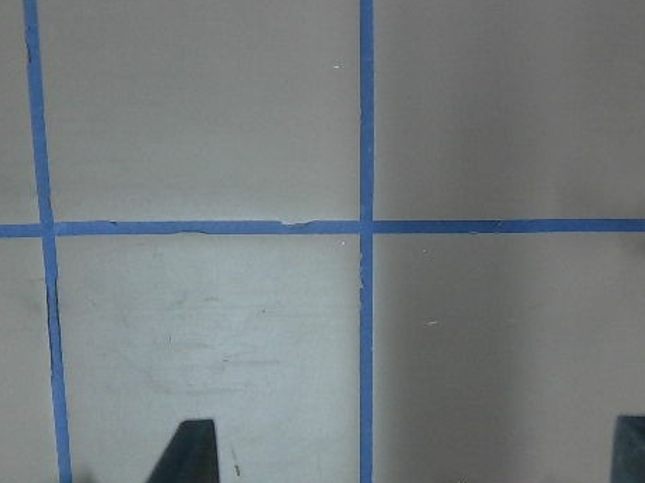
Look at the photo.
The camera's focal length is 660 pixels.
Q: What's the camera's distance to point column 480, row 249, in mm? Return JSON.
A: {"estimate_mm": 488}
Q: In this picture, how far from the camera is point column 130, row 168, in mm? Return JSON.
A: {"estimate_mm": 498}
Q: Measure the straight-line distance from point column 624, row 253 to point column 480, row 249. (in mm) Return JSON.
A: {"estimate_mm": 108}
